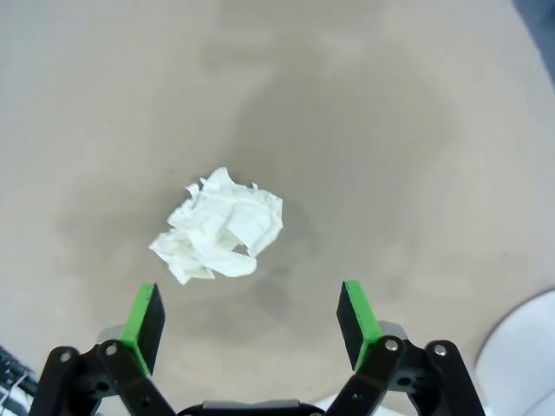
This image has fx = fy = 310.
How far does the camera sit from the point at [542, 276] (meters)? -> Roughly 0.21 meters from the viewpoint.
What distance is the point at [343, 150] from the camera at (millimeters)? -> Looks like 160 millimeters.
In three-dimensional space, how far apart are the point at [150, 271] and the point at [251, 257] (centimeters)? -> Somewhere around 8 centimeters.
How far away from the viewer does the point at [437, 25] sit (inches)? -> Its depth is about 5 inches.
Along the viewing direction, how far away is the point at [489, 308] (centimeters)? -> Depth: 22 centimeters.
